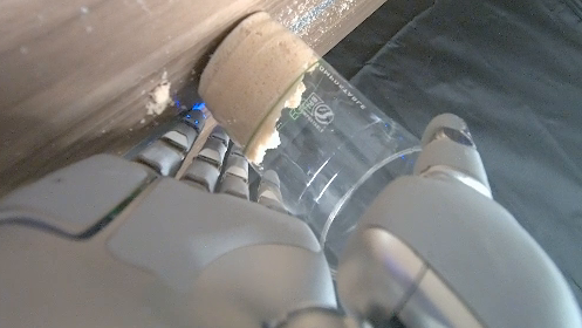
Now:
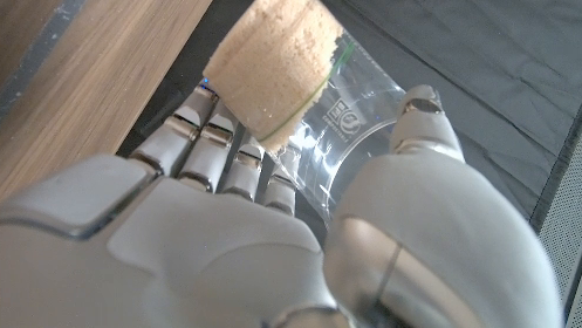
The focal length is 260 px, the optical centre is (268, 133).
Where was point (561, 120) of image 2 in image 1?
out of view
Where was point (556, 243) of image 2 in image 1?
out of view
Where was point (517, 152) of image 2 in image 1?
out of view
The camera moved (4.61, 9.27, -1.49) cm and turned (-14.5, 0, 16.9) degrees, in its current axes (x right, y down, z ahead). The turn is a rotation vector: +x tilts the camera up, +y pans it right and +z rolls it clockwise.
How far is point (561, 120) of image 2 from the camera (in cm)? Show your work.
In image 1: out of view, so can't triangulate
Estimated depth ≈ 62.8 cm
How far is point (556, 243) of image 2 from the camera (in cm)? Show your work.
In image 1: out of view, so can't triangulate
Estimated depth ≈ 60.8 cm
